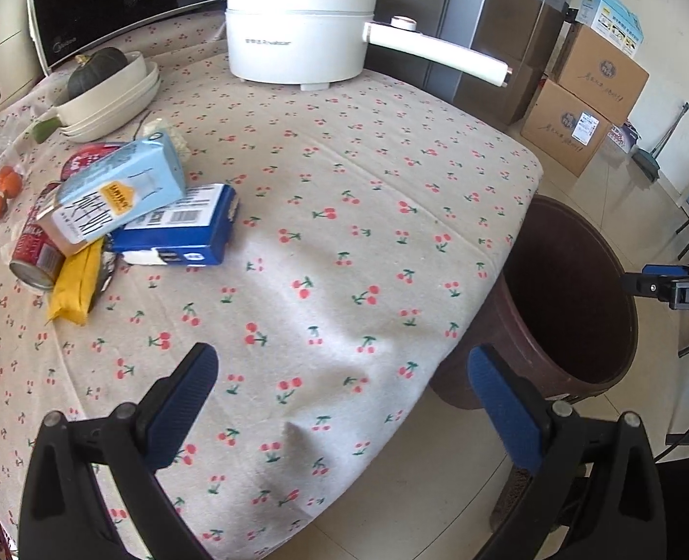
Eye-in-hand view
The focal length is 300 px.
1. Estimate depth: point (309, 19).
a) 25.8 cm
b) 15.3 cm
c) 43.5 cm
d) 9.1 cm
a
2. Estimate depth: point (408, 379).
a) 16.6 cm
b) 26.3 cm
a
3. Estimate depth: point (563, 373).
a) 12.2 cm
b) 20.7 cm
b
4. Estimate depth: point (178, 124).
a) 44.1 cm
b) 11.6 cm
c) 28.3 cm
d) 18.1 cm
c
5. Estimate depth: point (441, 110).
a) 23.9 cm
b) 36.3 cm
b
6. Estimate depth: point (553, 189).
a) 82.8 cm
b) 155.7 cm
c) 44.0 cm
a
